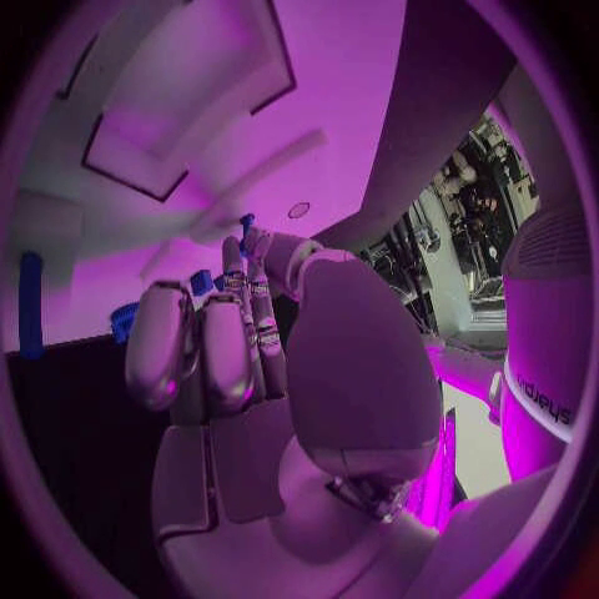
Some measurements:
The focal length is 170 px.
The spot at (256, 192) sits 10.3 cm from the camera.
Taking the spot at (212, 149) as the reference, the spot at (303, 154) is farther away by 2.9 cm.
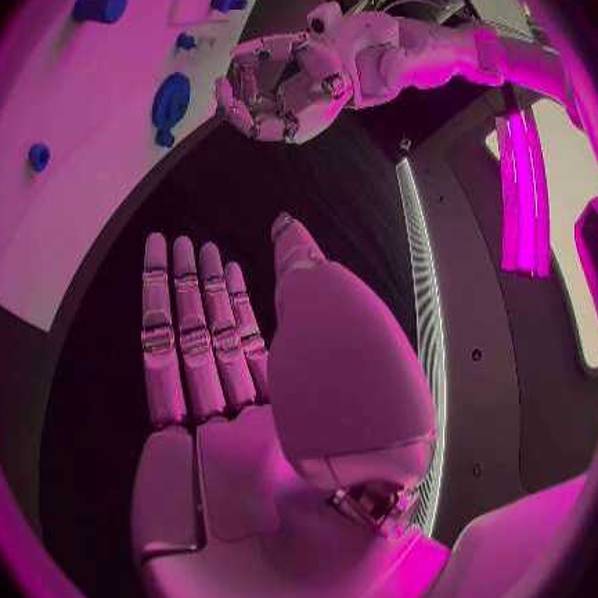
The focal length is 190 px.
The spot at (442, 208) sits 175.4 cm from the camera.
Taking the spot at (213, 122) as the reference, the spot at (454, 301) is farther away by 117.4 cm.
